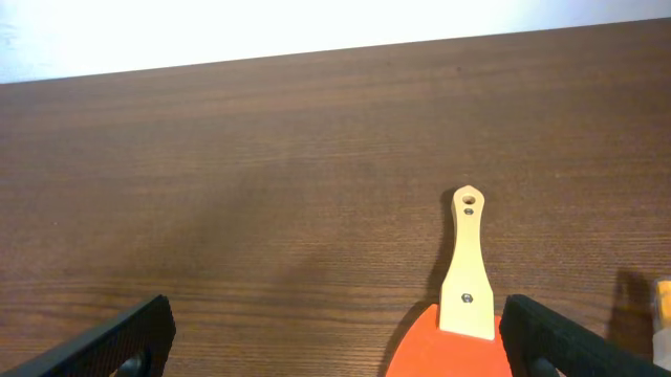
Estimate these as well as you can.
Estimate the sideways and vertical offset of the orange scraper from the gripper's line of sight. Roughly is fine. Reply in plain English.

Approximately 3 inches right and 4 inches down.

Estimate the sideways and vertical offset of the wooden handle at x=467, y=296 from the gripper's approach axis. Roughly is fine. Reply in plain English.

Move the gripper 4 inches right and 4 inches down.

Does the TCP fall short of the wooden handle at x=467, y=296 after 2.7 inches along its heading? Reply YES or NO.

YES.

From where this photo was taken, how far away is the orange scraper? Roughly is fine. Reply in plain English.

9 inches, roughly.

